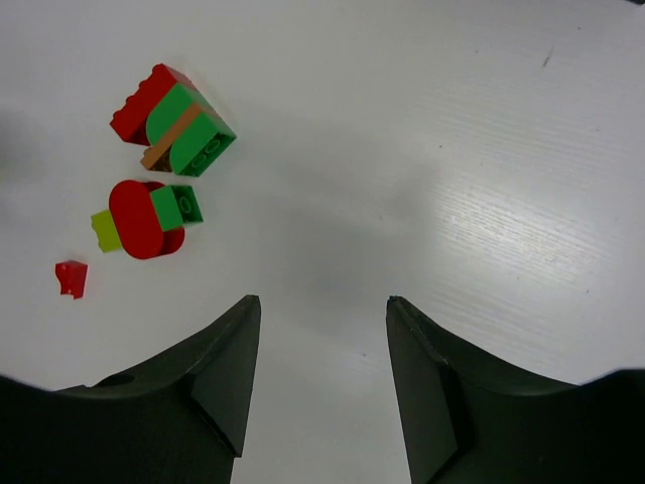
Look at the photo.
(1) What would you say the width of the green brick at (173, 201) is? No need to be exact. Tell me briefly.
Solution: roughly 3 cm
